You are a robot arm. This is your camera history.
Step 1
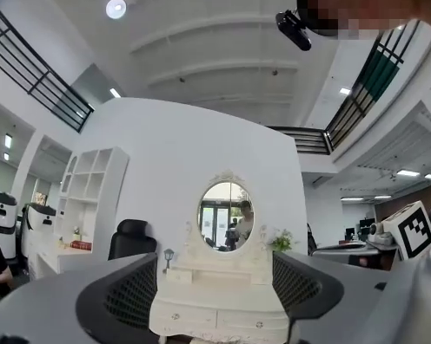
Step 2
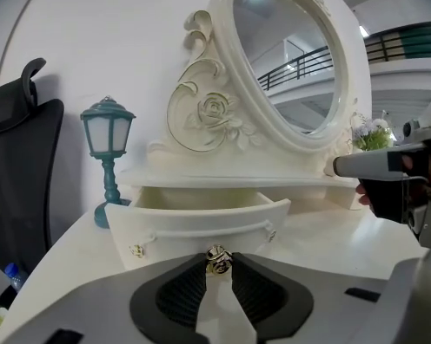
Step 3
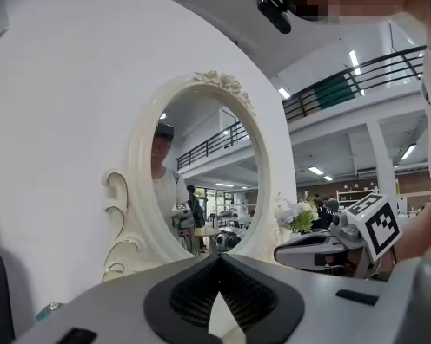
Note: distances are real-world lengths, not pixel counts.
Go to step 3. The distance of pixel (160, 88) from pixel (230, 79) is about 285 mm.
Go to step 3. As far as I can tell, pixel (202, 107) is 427 mm from the camera.
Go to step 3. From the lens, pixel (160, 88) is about 303 mm away.
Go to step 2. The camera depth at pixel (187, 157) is 249 mm.
